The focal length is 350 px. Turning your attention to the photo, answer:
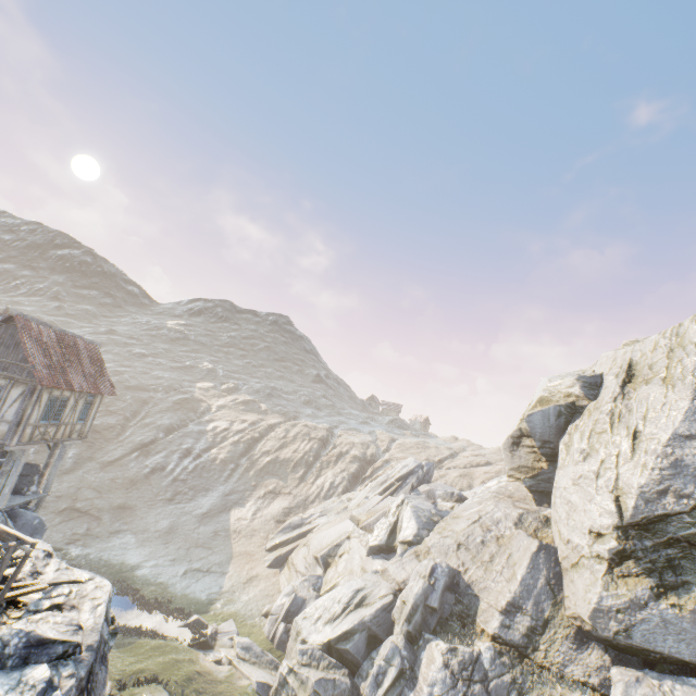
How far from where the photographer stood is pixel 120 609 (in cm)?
2212

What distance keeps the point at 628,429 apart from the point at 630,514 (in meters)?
3.94

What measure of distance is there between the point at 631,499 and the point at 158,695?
67.6 ft

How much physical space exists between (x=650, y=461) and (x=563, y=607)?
313 inches

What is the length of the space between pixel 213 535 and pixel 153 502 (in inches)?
301

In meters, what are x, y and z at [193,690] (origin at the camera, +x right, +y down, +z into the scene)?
(-6.86, 15.14, 15.41)

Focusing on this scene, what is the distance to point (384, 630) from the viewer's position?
18.7m

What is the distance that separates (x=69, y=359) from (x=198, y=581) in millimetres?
18927

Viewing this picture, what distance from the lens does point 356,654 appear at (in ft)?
57.5

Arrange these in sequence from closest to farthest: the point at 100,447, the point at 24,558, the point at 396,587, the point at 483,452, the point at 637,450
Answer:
the point at 24,558 → the point at 637,450 → the point at 396,587 → the point at 100,447 → the point at 483,452

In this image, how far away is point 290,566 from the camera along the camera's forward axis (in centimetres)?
2888

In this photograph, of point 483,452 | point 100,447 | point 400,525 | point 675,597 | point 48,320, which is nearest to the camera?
point 675,597

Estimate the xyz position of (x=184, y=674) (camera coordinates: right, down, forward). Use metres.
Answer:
(-7.61, 15.20, 16.19)

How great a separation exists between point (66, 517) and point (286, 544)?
18.8 m

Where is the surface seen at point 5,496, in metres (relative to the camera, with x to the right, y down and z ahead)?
(-16.52, 7.17, 16.81)

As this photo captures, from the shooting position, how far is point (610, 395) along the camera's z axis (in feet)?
59.5

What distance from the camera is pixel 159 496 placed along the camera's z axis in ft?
119

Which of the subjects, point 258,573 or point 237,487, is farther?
point 237,487

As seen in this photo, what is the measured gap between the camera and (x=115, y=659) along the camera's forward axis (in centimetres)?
1684

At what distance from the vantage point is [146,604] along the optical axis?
22938 millimetres

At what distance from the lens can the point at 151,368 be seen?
67.5 m

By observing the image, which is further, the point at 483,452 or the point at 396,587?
the point at 483,452
